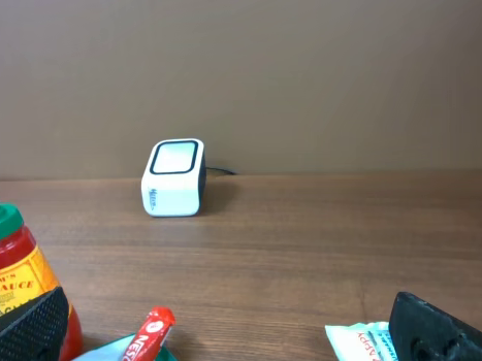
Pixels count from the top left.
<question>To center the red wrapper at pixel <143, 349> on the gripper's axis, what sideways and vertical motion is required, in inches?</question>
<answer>Left 2.7 in, then down 6.4 in</answer>
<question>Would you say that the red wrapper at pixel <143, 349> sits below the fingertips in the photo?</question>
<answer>Yes</answer>
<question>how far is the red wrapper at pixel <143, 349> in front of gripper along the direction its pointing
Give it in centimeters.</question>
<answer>About 11.9 cm</answer>
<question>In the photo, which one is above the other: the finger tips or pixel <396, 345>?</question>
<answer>The finger tips</answer>
